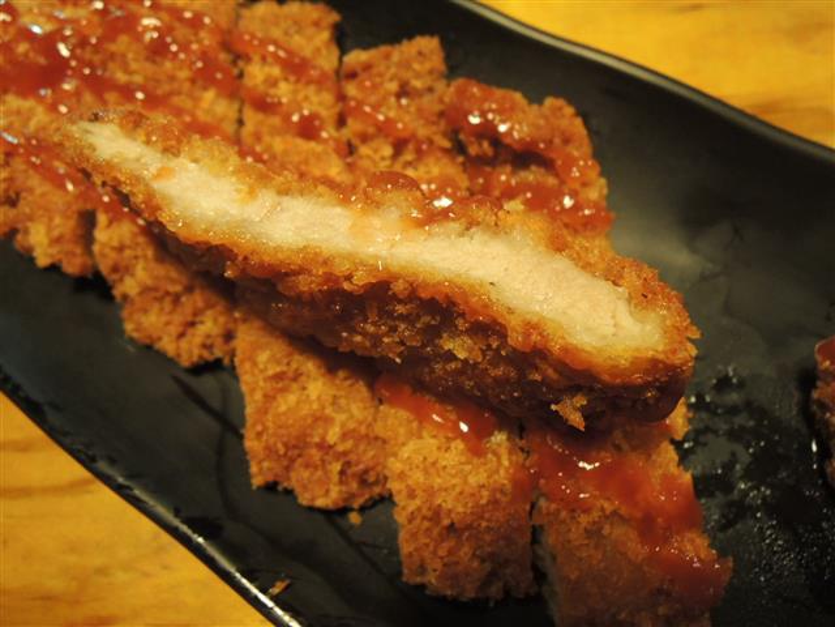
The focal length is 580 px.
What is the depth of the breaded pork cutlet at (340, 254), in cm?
12.9
